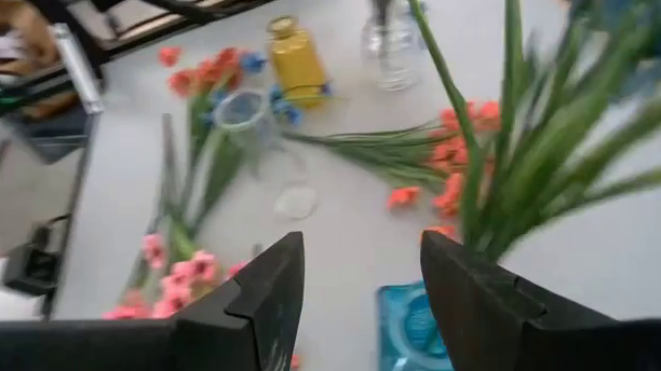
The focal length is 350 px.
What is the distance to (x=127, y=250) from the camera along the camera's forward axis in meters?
0.41

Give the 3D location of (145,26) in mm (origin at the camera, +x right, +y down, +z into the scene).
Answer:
(-372, -319, 696)

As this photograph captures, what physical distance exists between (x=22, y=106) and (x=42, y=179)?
161.6 cm

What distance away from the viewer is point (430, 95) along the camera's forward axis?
1.423 ft

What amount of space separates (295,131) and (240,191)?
0.11 m

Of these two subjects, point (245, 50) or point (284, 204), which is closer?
point (284, 204)

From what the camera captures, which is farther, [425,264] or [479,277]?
[425,264]

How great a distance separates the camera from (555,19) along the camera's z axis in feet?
1.51

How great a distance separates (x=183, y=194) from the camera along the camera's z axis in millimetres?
436

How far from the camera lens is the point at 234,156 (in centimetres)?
43.9

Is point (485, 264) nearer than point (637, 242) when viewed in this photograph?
Yes

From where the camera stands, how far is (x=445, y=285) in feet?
0.28

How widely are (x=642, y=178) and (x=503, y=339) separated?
357mm

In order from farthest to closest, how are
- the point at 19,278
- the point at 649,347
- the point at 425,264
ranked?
the point at 19,278
the point at 425,264
the point at 649,347

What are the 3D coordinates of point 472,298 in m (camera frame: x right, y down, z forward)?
(0.030, 0.024, 0.074)

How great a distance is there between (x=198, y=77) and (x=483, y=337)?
540 mm

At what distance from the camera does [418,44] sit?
1.363 ft

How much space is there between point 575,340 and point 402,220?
30.2 cm

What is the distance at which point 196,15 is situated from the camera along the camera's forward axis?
62.9 centimetres

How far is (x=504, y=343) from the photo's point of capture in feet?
0.21

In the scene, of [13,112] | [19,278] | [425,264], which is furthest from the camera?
[13,112]

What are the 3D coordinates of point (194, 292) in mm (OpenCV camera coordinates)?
(-118, 93, 301)

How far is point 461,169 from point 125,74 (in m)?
0.60
